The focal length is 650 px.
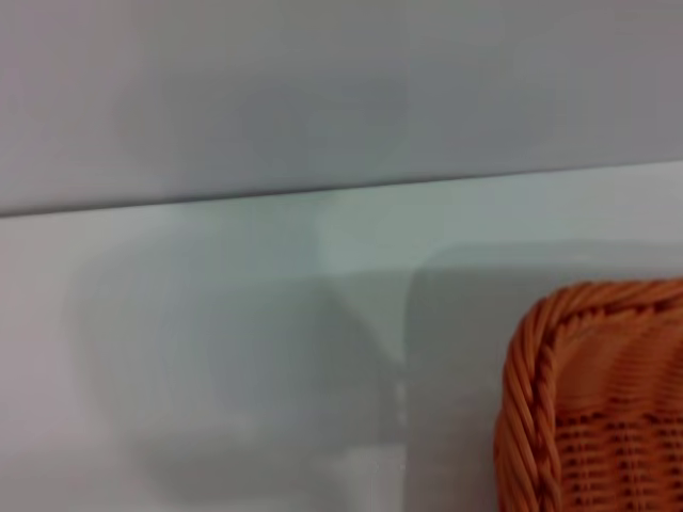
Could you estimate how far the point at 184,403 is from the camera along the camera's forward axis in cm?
36.1

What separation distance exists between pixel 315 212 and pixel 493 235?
0.359 ft

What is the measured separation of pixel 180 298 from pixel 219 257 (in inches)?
1.30

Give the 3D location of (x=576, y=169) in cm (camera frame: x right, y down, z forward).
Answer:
(15.3, -5.7, 41.3)

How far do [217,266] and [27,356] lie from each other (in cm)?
11.7

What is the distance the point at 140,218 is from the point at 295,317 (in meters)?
0.11

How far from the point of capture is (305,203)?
404 millimetres

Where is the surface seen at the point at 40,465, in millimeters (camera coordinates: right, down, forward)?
(-157, 110, 350)

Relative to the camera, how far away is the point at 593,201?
15.92 inches

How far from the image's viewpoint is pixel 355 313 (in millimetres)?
380

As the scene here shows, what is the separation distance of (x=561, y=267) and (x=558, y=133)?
0.08 m

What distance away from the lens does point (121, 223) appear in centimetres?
39.7

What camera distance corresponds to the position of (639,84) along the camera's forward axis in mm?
340

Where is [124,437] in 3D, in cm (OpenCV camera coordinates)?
(-11.4, 9.7, 35.5)

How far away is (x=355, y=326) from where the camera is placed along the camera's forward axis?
377mm

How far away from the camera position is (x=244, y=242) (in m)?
0.40

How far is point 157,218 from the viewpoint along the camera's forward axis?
0.40 meters

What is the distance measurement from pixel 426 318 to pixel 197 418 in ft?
0.46
